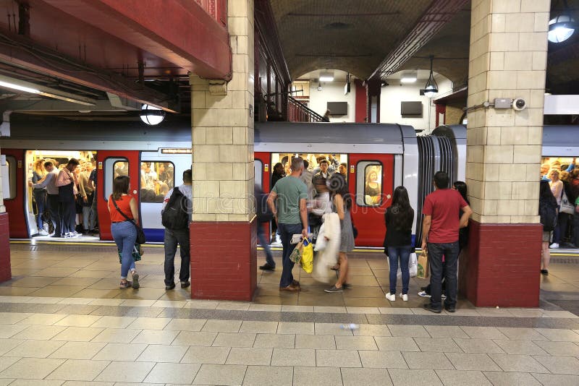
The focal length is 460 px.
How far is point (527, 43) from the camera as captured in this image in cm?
580

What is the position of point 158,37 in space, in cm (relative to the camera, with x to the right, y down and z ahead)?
(-108, -128, 378)

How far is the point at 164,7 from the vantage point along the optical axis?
3.83 metres

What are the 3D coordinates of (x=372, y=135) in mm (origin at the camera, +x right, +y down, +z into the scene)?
(1680, -1166, 9266)

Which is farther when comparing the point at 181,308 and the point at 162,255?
the point at 162,255

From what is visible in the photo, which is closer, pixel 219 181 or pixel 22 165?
pixel 219 181

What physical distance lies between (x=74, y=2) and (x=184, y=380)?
3103mm

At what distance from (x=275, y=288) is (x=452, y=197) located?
2.84 meters

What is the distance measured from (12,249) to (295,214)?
617cm

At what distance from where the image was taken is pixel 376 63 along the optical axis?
15781 millimetres

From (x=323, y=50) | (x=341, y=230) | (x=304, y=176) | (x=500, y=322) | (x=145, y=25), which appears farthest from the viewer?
(x=323, y=50)

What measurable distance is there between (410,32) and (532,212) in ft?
19.4

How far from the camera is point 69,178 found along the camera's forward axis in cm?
984

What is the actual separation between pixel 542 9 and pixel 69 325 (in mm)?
6880

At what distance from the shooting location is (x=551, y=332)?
5.20m

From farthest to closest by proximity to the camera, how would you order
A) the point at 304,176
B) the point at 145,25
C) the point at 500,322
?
1. the point at 304,176
2. the point at 500,322
3. the point at 145,25

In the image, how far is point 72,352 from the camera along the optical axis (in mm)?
4535

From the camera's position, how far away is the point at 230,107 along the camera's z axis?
6.02m

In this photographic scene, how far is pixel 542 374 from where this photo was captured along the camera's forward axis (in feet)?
13.8

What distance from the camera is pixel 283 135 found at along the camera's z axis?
30.5 ft

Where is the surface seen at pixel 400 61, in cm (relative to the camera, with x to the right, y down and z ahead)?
(333, -396, 1371)

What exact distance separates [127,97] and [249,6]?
2069 mm

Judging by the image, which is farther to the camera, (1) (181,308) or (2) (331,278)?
(2) (331,278)
